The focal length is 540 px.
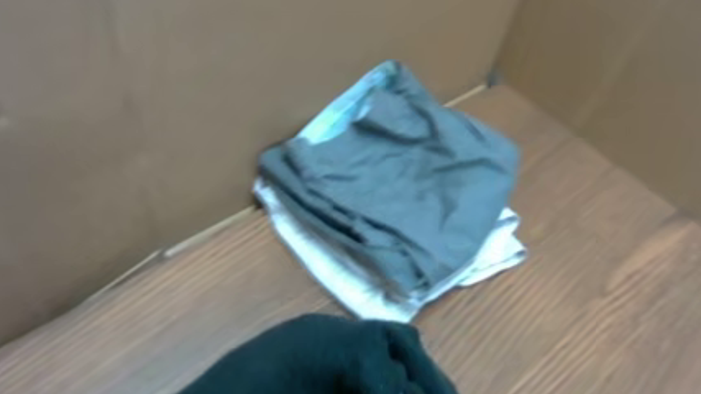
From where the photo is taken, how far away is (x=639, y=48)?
0.783 metres

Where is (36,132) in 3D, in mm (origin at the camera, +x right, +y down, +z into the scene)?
(-246, -50, 439)

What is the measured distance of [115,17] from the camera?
0.427 meters

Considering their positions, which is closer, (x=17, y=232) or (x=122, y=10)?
(x=122, y=10)

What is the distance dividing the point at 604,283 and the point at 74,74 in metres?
0.666

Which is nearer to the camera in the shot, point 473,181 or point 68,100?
point 68,100

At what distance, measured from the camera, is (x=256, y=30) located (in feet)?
1.775

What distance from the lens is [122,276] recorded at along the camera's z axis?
61.6 cm

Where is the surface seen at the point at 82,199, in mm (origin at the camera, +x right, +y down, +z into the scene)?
(-249, 3, 517)

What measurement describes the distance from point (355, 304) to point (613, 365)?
32.8 cm

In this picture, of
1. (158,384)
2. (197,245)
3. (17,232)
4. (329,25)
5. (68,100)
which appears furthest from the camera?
(197,245)

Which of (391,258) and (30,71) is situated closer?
(30,71)

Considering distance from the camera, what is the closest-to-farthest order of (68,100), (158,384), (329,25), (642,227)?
(68,100), (158,384), (329,25), (642,227)

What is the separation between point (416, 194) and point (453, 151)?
8.0 cm

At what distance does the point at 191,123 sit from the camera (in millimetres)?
559

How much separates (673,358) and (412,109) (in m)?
0.470

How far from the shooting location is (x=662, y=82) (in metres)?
0.778

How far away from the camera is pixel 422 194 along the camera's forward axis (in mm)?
665

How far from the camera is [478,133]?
0.699 meters

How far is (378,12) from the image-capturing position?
660 mm

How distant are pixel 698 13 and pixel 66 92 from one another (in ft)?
2.510

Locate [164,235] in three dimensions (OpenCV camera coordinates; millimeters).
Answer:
(-217, 46, 643)

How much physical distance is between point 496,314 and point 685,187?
42.3 cm
